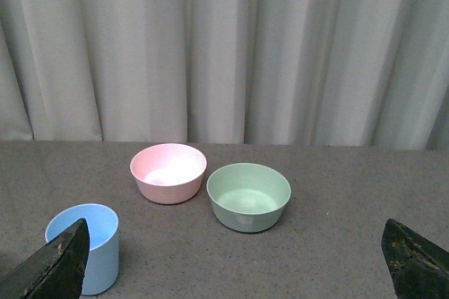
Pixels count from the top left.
(1) Would a 11 inches slot accommodate the green bowl widthwise?
Solution: Yes.
(2) What's the camera depth reading for the green bowl?
Solution: 22.2 inches.
